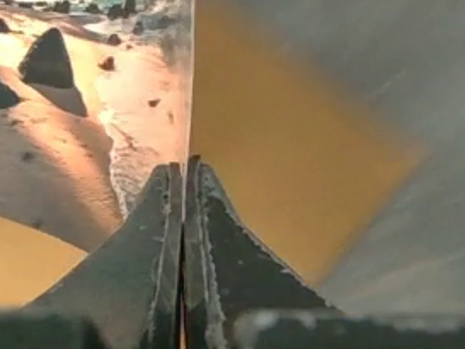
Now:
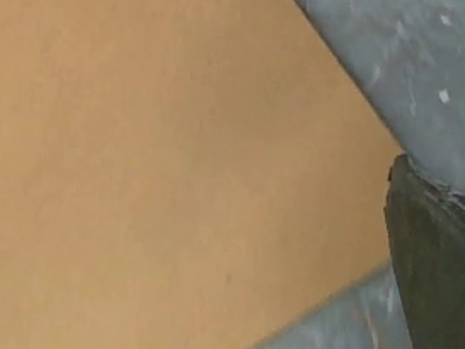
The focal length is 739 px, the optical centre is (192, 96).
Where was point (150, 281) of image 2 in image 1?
hidden
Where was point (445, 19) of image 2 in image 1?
[365, 30]
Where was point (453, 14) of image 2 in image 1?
[370, 25]
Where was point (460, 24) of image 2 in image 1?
[376, 31]
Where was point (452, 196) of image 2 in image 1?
on the gripper
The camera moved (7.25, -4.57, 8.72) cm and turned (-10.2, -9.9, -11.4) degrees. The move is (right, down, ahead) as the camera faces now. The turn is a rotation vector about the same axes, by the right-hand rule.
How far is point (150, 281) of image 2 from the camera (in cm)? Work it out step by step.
Same point in image 1: hidden, so can't triangulate
Depth: about 25.9 cm
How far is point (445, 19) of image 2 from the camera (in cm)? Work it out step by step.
Same point in image 1: (365, 30)
Lens distortion: small
With the camera's turn undone = (365, 30) rotated by (10.2, 9.9, 11.4) degrees = (538, -61)
Shift in x = 538 - 445 = 93 px
Pixels from centre = 538 - 192 = 346 px
Depth = (focal length * move right - pixels from centre * move ahead) / shift = (739 * 7.25 - 346 * 8.72) / 93 = (5357.75 - 3017.12) / 93 = 2340.63 / 93 = 25.2 cm
